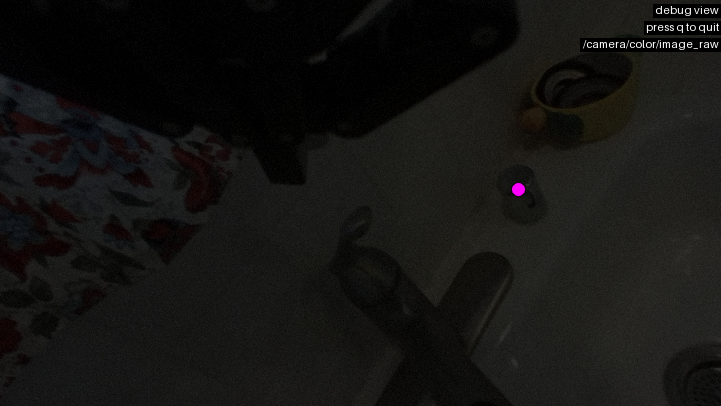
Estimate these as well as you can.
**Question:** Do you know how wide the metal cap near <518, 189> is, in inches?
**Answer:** 1.8

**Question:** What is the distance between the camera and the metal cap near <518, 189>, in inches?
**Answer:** 18.1

